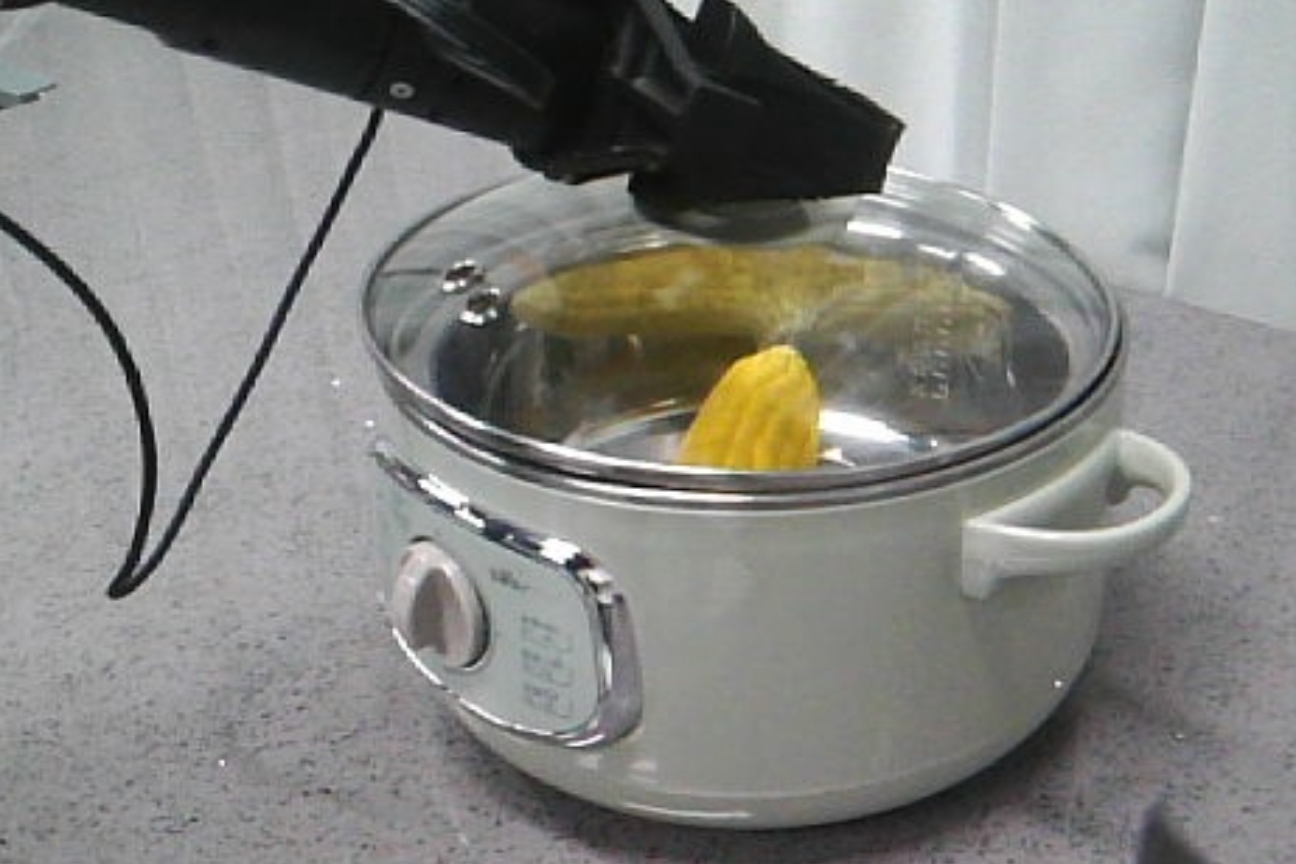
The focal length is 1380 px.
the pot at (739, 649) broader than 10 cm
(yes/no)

yes

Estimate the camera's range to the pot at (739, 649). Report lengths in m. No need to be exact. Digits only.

0.37

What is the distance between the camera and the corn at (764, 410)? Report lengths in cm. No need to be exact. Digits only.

48

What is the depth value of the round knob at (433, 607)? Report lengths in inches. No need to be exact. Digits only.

16

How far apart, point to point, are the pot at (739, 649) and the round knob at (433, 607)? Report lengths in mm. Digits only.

96

